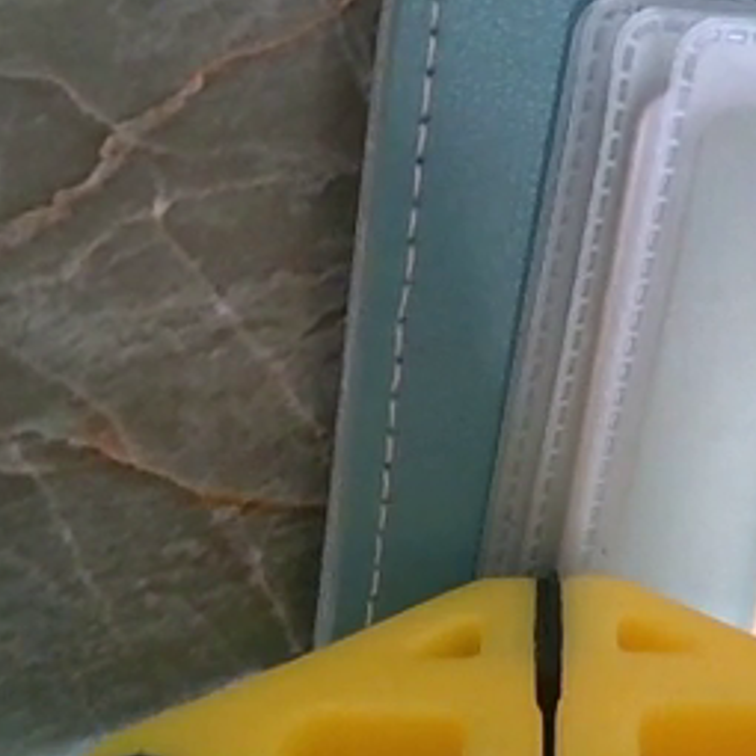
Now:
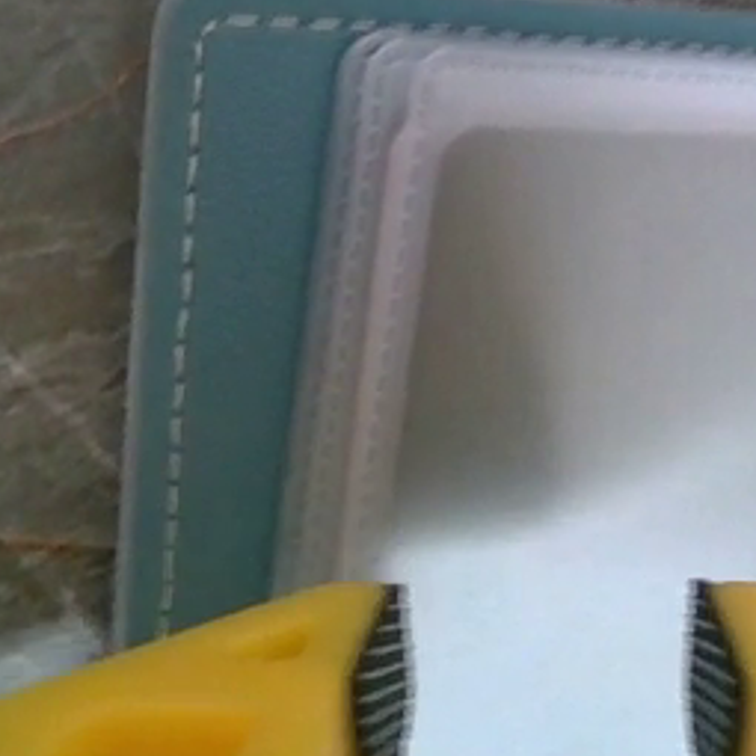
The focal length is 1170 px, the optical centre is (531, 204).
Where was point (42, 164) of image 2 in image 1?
[262, 88]
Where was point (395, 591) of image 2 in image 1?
moved
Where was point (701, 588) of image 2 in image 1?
moved
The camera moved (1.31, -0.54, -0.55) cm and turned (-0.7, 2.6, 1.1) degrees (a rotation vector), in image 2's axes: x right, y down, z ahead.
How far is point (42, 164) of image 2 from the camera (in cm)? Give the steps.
Same point in image 1: (262, 88)
Lens distortion: small
With the camera's turn undone = (262, 88) rotated by (0.7, -2.6, -1.1) degrees = (203, 78)
Parallax in x = 203 − 42 = 161 px
Pixels from centre = 203 − 531 = -328 px
Depth = (focal length × move right − pixels from centre × move ahead) / parallax = (1170 × 1.31 − (-328) × (-0.55)) / 161 = (1532.7 − 180.4) / 161 = 1352.3 / 161 = 8.4 cm
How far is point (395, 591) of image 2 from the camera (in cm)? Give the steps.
Same point in image 1: it moved, so can't triangulate
Depth by eye ≈ 8.8 cm
